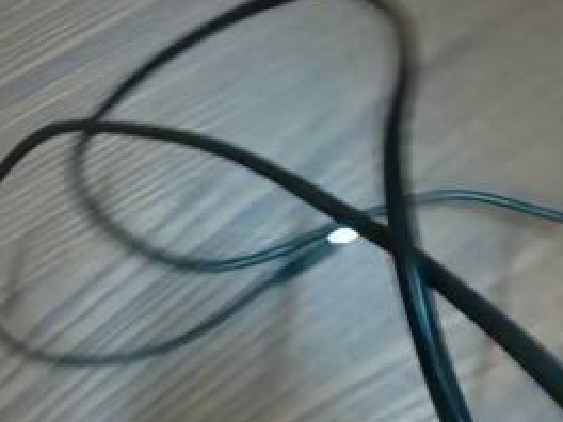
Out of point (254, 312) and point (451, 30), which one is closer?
point (254, 312)

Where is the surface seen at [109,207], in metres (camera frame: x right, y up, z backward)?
(-0.086, 0.001, -0.360)

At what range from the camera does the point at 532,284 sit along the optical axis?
358 mm

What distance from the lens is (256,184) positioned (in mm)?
363

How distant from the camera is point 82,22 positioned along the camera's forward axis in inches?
14.79

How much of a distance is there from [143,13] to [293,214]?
0.131 meters

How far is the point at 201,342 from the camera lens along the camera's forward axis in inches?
13.75

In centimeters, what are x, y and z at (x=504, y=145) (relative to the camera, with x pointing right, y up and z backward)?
(12.1, 3.5, -37.1)

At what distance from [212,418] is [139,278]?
79 millimetres

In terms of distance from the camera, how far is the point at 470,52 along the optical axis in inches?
14.91

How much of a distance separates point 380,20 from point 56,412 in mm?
263

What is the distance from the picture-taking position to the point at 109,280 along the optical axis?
353mm

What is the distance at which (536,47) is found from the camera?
38.0cm

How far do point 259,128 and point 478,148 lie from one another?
0.118 meters

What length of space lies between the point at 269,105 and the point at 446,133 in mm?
96

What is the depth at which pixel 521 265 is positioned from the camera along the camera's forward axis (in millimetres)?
360

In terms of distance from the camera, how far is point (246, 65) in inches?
14.73

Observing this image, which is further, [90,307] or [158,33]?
[158,33]

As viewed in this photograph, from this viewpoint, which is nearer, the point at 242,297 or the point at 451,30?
the point at 242,297

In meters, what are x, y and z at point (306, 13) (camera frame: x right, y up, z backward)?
(0.014, 0.105, -0.380)

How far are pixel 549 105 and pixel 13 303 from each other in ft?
0.979
